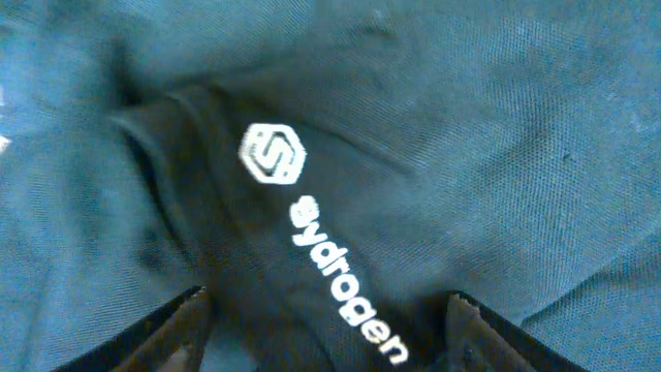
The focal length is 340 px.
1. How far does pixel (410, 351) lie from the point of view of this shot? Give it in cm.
Around 9.8 cm
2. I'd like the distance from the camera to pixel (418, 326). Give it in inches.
Around 3.9 in
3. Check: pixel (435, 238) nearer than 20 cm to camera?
Yes
